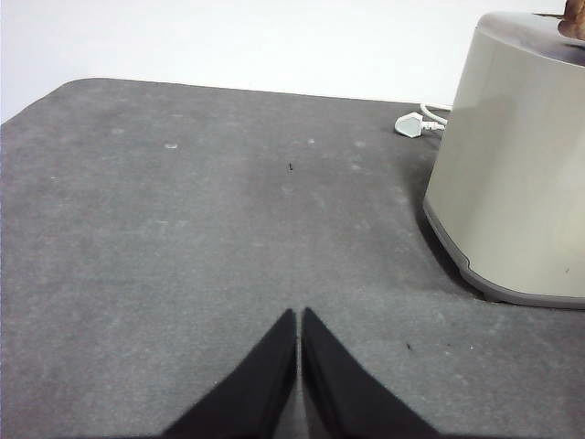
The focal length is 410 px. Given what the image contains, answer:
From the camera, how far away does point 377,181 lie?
473 millimetres

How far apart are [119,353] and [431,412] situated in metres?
0.19

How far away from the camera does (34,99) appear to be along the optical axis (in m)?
0.70

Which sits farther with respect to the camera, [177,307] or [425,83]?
[425,83]

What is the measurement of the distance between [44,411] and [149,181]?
0.25 m

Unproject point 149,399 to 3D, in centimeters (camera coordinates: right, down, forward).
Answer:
(-8.2, 9.8, 22.8)

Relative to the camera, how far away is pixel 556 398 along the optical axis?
25.0 cm

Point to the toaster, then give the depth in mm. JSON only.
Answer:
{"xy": [511, 165], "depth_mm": 264}

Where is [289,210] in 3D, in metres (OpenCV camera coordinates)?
(-0.010, -0.009, 0.402)

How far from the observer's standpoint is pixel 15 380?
0.752 ft

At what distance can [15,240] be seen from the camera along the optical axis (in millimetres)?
328

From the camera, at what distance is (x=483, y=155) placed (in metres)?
0.29

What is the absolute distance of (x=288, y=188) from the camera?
0.44 m

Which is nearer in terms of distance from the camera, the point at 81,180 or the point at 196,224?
the point at 196,224

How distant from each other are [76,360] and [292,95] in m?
0.57

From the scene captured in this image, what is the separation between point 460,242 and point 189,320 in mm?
205

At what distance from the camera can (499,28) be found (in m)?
0.27

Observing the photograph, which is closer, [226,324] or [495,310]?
[226,324]
